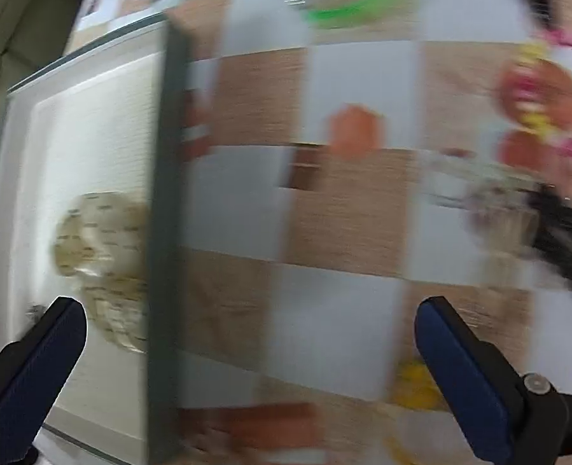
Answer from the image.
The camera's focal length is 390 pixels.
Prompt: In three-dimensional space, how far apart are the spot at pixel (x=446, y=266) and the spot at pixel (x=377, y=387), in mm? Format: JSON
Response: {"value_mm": 67}

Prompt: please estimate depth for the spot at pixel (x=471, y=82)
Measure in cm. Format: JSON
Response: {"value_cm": 17.7}

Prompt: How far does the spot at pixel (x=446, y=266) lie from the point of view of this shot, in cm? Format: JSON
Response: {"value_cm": 17.4}

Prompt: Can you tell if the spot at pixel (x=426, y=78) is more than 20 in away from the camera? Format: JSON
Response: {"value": false}

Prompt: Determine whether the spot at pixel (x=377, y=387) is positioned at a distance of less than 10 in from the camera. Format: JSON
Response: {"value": true}

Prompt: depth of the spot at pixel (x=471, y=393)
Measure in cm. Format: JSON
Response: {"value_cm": 8.0}

